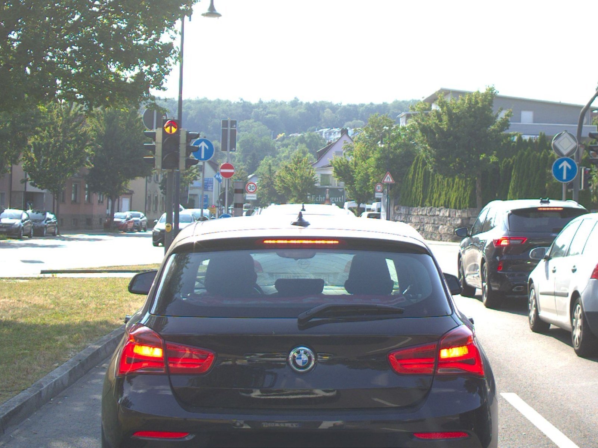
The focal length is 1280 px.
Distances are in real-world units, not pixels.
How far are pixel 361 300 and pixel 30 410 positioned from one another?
3.80 m

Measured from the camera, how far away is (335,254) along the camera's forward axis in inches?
218

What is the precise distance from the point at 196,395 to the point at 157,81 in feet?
42.3

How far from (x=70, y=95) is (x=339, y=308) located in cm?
1279

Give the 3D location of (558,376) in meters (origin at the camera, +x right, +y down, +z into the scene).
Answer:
(2.32, 1.36, 11.45)

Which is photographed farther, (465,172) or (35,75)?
(465,172)

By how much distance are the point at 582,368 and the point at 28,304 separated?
8526 millimetres

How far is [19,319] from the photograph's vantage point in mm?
15220

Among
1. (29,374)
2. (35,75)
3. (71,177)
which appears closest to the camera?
(29,374)

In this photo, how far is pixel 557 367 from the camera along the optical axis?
39.3ft

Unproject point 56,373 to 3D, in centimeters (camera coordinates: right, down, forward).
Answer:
(-198, 122, 1048)

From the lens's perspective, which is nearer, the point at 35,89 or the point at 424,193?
the point at 35,89

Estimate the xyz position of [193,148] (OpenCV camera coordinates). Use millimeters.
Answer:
(-2408, -1717, 29145)

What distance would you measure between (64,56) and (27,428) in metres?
9.14

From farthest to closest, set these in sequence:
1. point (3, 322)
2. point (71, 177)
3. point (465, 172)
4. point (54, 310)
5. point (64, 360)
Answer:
point (71, 177)
point (465, 172)
point (54, 310)
point (3, 322)
point (64, 360)

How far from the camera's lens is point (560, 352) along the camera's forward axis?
44.3 feet

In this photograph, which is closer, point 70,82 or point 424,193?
point 70,82

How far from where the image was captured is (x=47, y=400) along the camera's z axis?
9321 mm

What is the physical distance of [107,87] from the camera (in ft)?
56.7

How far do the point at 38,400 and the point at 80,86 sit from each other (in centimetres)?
835

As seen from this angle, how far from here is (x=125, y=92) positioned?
17243mm

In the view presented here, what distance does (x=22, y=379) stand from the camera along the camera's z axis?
389 inches

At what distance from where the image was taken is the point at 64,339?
1308 cm
